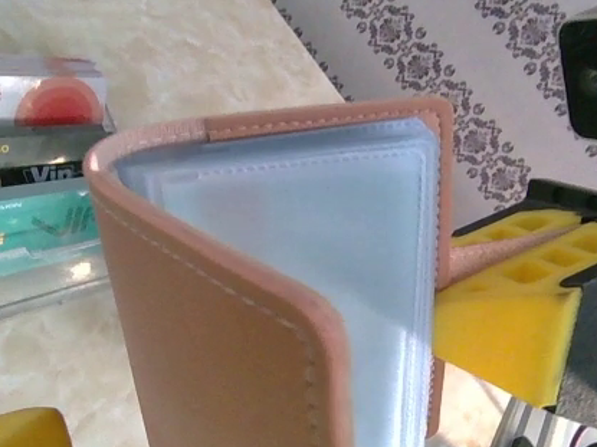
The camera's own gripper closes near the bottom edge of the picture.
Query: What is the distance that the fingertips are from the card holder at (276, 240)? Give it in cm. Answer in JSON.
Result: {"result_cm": 4}
